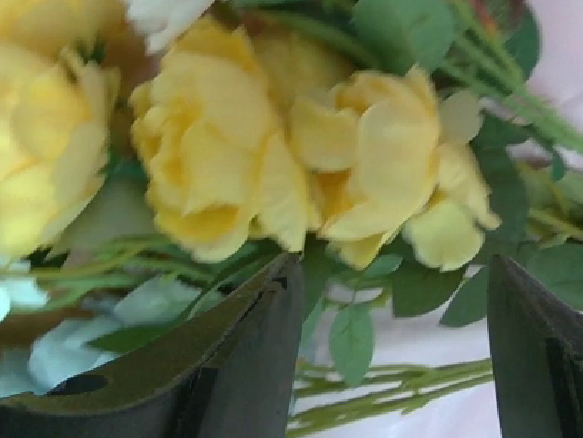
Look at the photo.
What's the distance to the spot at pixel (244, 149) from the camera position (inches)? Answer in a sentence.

It's roughly 6.4 in from the lens.

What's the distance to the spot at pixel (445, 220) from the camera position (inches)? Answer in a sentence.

It's roughly 7.1 in from the lens.

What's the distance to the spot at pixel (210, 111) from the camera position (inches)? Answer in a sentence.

It's roughly 6.3 in from the lens.

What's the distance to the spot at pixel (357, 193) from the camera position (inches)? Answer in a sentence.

It's roughly 6.6 in from the lens.

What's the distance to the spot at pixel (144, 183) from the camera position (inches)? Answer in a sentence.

It's roughly 7.3 in from the lens.

